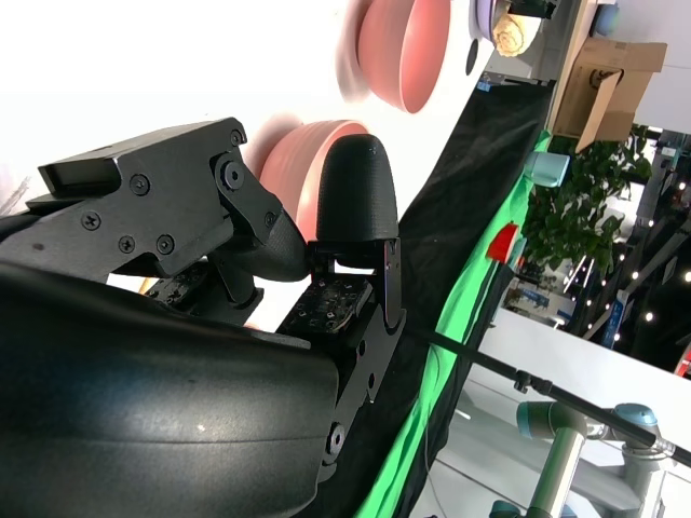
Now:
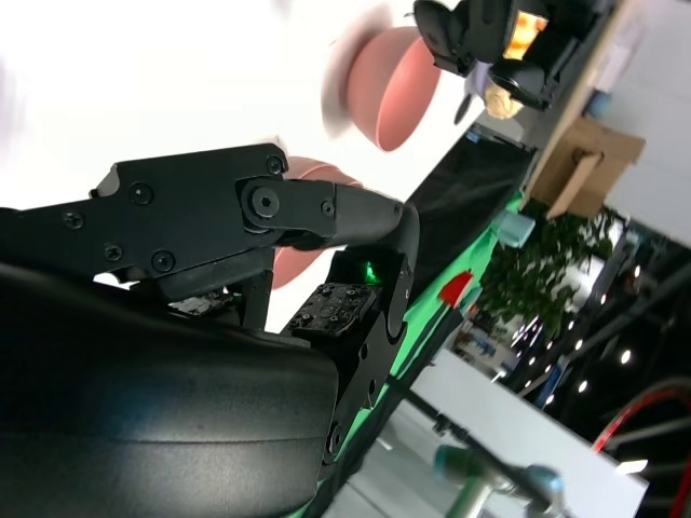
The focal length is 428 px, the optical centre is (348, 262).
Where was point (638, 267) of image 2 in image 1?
[682, 179]
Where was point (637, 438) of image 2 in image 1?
out of view
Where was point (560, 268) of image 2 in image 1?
[600, 200]
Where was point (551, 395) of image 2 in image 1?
[617, 332]
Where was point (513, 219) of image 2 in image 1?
[546, 159]
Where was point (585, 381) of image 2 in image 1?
[650, 311]
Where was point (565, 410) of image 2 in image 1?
[635, 344]
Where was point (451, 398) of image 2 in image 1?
[519, 355]
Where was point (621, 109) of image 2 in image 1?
[631, 19]
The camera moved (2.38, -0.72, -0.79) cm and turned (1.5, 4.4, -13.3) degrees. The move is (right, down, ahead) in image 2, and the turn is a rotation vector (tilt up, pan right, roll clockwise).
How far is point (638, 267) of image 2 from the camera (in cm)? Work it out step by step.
Match in image 1: (682, 179)
Lens distortion: small
Without the rotation = (682, 179) rotated by (-1.5, -4.4, 13.3) degrees = (640, 265)
Shift in x = 640 − 638 = 2 px, too small to triangulate
Estimated depth ≈ 435.5 cm
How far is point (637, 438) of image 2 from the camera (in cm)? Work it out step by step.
Match in image 1: out of view, so can't triangulate
Estimated depth ≈ 433.8 cm
